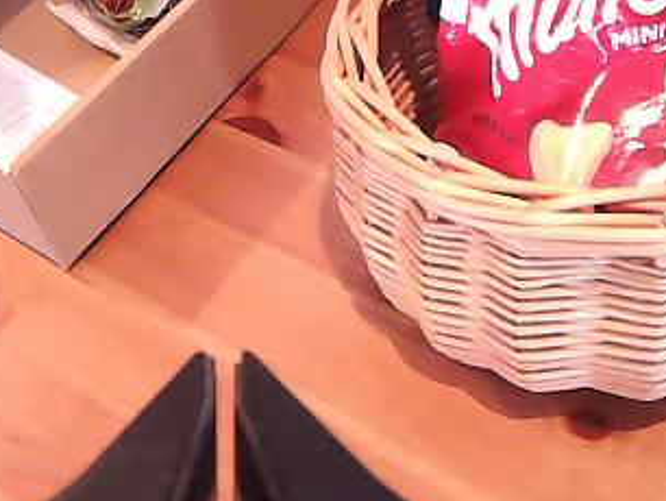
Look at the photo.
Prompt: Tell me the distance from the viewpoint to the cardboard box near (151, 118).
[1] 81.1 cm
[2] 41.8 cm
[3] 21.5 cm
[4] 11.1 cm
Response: 2

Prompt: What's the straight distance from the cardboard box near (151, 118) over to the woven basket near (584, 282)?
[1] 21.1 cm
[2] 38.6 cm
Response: 1

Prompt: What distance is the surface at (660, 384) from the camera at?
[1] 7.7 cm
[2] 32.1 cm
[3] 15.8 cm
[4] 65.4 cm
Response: 2

